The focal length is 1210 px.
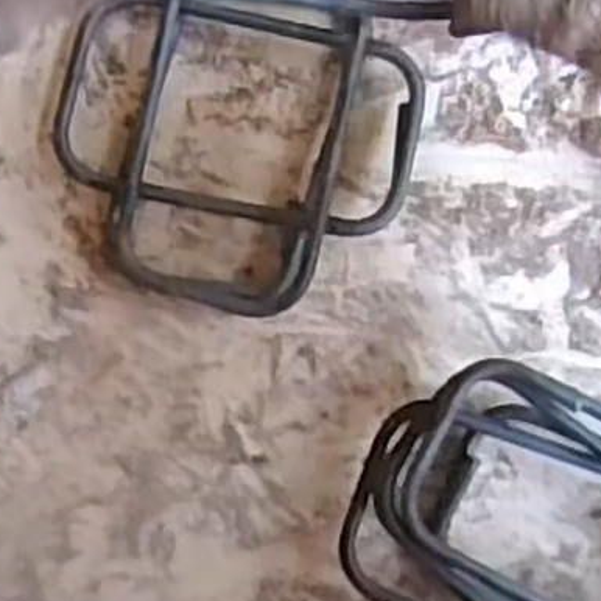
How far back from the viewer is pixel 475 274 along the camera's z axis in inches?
19.96

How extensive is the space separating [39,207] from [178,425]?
107mm

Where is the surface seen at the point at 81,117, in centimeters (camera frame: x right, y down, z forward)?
(-9.1, -7.6, 49.6)

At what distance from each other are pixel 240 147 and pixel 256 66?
3.4 cm

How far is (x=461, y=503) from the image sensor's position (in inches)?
20.36

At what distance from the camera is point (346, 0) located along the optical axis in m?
0.467

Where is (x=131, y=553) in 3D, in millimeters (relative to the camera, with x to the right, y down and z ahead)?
(-69, 102, 510)

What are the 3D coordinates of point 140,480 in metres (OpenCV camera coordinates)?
(-0.066, 0.073, 0.508)

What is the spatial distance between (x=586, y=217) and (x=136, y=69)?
0.649 feet

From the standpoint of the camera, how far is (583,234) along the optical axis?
50.7 cm

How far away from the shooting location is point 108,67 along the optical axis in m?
0.492

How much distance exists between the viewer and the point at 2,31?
30.7cm

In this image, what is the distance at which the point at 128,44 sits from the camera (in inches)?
19.36

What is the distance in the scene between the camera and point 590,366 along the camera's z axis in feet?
1.686

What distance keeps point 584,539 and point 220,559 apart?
0.151 meters

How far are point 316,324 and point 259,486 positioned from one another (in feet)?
0.231

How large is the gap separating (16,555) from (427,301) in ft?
0.648

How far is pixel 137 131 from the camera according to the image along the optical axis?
488 mm
